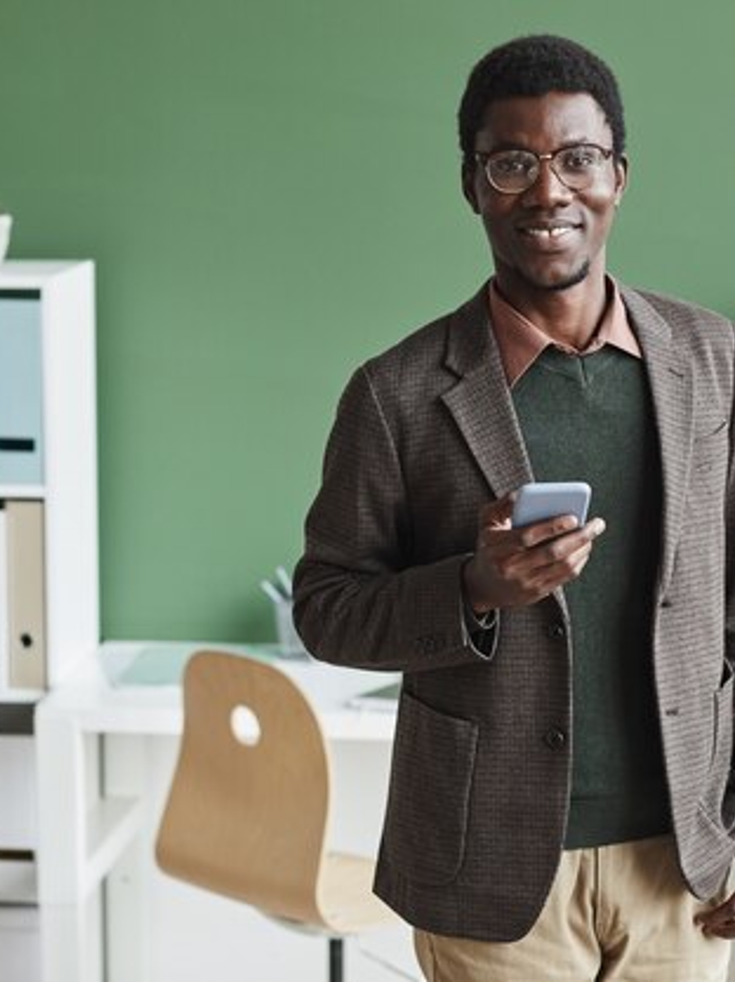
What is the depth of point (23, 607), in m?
3.895
